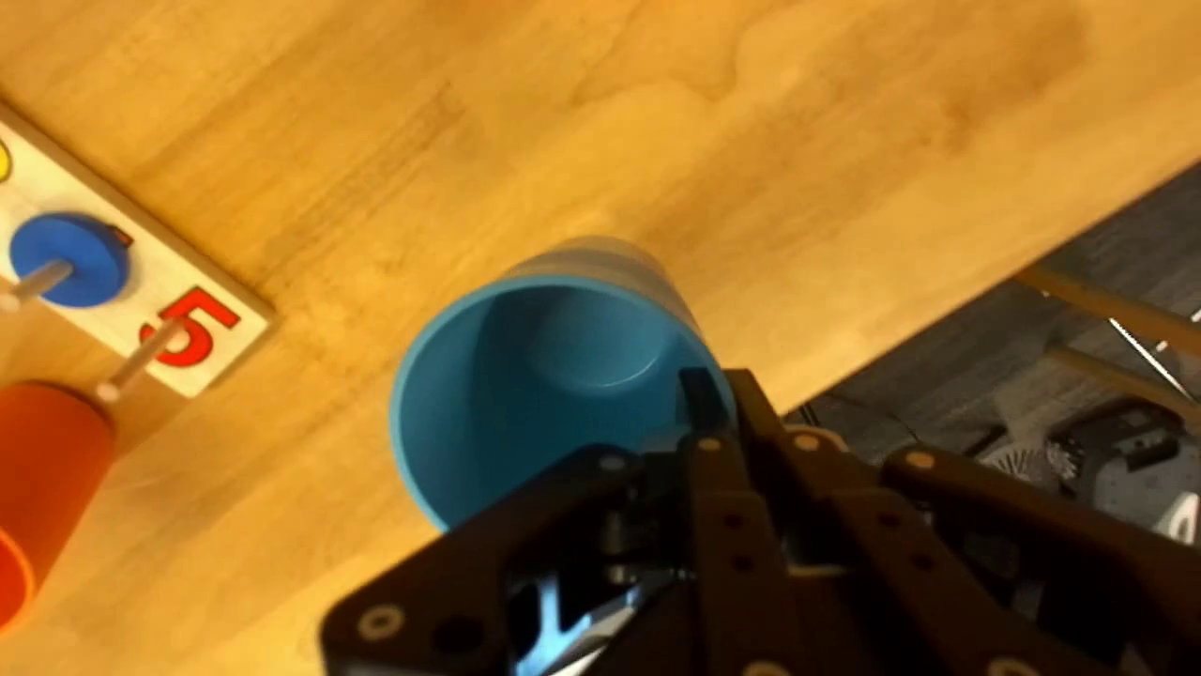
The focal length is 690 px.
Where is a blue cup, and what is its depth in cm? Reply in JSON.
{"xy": [539, 369], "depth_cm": 23.4}
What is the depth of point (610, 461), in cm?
12.0
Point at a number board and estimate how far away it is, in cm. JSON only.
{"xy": [176, 287], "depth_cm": 27.4}
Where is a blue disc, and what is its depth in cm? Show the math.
Position in the image: (68, 238)
Opposite edges: (69, 213), (69, 306)
Apparent span = 306 - 213 = 93 px
Actual span ≈ 3.6 cm
Distance from the camera = focal length · actual span / apparent span = 690 · 3.6 / 93 = 26.7 cm
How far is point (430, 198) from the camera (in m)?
0.278
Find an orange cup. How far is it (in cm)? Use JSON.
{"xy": [56, 433], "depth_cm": 27.9}
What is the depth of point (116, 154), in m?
0.259
